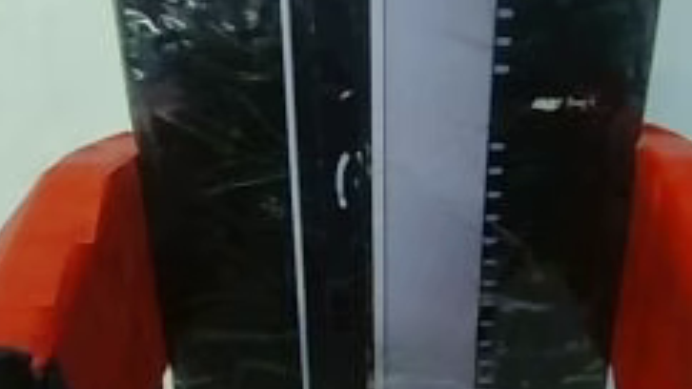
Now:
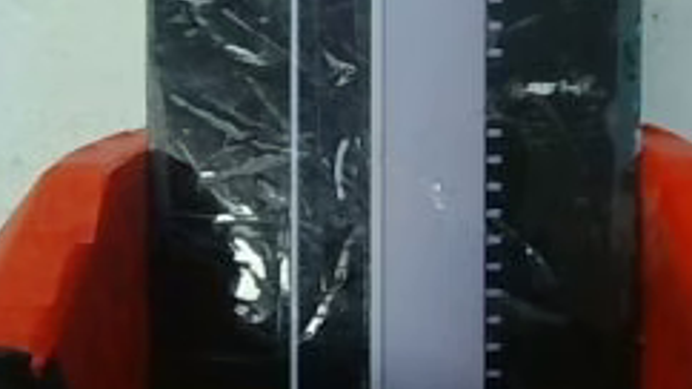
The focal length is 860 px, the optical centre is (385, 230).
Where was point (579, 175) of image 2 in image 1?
moved
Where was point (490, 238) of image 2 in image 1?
moved
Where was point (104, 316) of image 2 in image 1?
on the gripper
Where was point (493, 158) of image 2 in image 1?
moved
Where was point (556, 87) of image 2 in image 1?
moved
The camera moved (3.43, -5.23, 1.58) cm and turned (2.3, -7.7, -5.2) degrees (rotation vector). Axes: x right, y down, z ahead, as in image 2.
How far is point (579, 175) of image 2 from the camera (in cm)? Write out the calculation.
In image 1: it moved, so can't triangulate
Depth ≈ 10.7 cm
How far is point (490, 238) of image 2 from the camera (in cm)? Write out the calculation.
In image 1: it moved, so can't triangulate
Depth ≈ 10.7 cm
